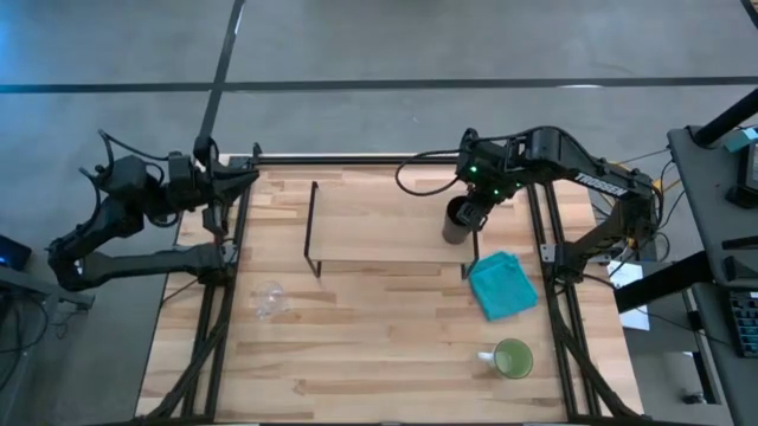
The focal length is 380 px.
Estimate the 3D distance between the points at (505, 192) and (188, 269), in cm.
72.8
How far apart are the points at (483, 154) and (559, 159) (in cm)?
11.4
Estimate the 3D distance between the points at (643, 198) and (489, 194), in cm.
24.5
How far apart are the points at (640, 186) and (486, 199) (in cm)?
25.0
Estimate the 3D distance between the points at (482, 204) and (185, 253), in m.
0.692
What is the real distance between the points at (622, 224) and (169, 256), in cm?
95.1
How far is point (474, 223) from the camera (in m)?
0.717
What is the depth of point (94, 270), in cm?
77.0
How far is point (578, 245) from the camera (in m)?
0.854
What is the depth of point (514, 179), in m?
0.640
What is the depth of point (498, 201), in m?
0.735
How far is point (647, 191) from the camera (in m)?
0.606
